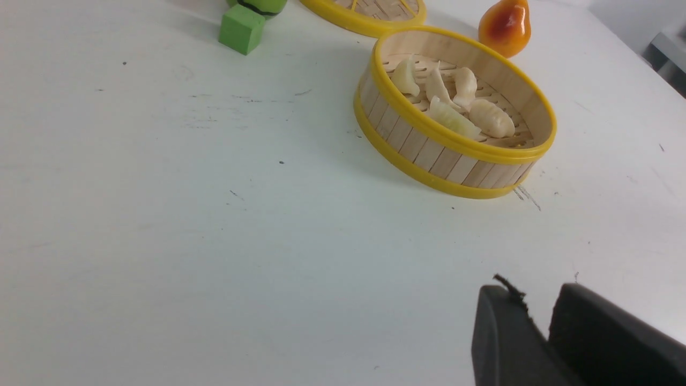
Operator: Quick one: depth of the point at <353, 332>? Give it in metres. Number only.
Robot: 0.351
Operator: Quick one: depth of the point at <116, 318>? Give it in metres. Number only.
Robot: 0.302
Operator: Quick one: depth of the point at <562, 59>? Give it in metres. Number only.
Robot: 0.857
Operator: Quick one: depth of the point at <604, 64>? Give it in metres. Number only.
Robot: 0.913
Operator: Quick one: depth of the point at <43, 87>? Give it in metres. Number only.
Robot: 0.406
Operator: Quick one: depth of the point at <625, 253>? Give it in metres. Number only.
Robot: 0.533
